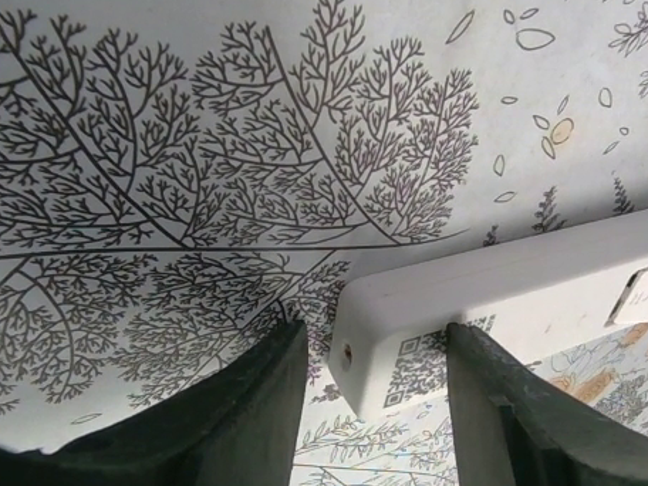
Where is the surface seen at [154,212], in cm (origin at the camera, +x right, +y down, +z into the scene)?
(-3.0, -0.5, 11.1)

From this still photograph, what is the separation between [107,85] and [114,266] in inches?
1.39

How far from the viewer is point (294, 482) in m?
0.20

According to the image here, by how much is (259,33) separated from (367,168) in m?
0.04

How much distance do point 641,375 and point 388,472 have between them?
16.7 cm

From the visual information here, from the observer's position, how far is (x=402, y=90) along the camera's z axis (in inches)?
4.66

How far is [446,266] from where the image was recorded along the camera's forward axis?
0.15 meters

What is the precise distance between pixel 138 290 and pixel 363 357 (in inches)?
2.08

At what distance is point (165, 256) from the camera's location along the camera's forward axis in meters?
0.12

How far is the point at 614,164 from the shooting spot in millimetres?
169

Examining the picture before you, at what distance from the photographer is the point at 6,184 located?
3.80 inches

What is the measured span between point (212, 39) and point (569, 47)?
0.08 meters

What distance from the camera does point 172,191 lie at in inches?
4.35

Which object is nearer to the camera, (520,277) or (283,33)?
(283,33)

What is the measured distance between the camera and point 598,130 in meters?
0.15

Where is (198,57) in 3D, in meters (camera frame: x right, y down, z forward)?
(-0.019, -0.029, 0.097)

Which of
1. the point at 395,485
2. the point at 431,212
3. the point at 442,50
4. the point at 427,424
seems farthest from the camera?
the point at 395,485

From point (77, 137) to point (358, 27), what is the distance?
0.05 meters

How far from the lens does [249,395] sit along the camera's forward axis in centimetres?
9.8

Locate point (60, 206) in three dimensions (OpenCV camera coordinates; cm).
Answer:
(-4.2, -0.6, 10.3)

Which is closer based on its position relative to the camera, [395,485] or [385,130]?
[385,130]

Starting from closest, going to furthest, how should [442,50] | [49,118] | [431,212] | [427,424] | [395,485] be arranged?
[49,118] < [442,50] < [431,212] < [427,424] < [395,485]

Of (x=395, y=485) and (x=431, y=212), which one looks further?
(x=395, y=485)
